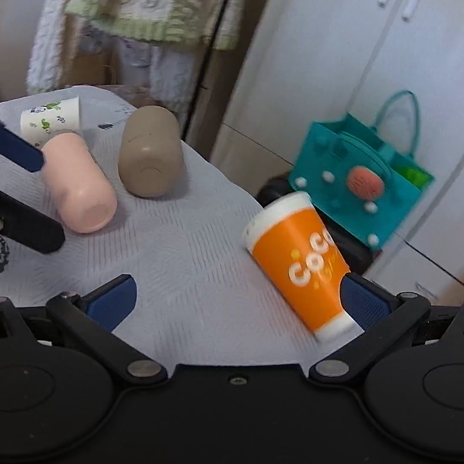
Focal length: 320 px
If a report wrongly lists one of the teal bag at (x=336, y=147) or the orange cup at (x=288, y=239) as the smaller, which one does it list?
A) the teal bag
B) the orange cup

A) the teal bag

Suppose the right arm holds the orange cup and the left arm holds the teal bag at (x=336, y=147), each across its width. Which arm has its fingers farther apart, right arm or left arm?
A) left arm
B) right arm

A) left arm

